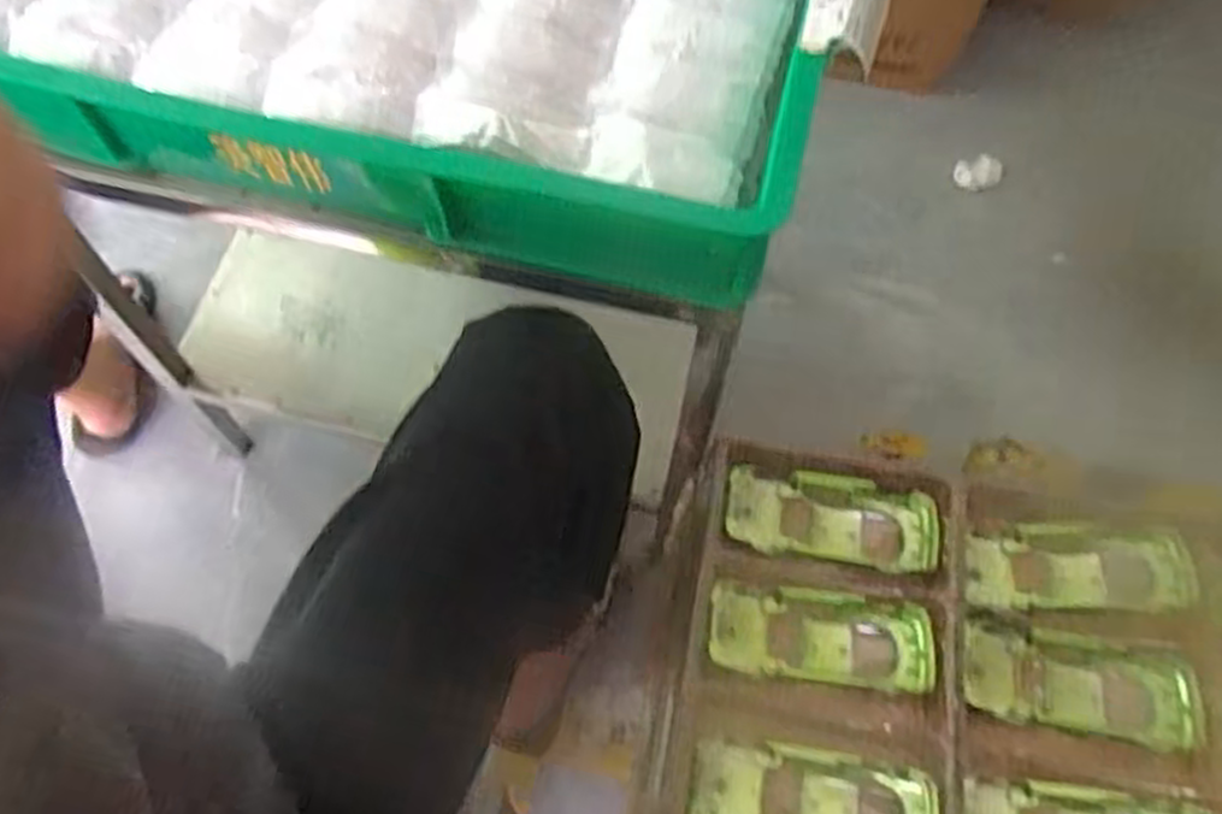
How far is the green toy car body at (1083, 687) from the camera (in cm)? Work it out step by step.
Edge pixels: (961, 669), (1204, 712)
Actual size ~ 14.9 cm
Size in the image = sqrt((1204 - 961)**2 + (712 - 669)**2) = 247 px
Focal length ~ 910 px
Distance = focal length * actual size / size in the image = 910 * 14.9 / 247 = 54.9 cm
